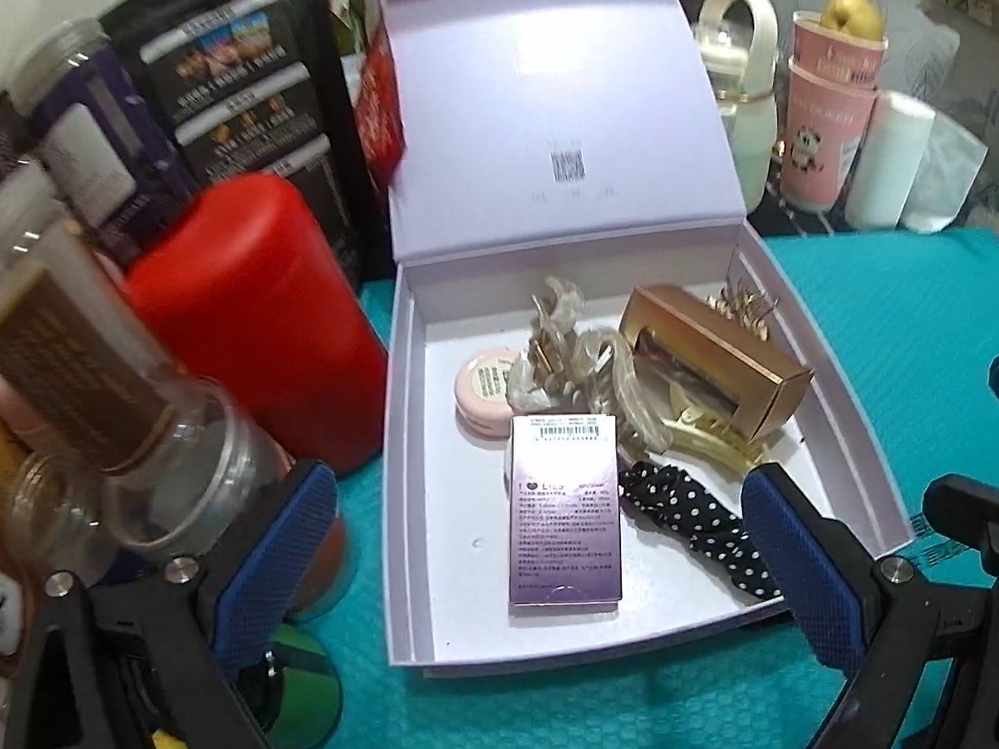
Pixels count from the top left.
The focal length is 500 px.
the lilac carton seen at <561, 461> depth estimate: 23 centimetres
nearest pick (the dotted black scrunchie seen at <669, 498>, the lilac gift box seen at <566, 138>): The dotted black scrunchie
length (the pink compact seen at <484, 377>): 5 centimetres
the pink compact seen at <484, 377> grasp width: 3 centimetres
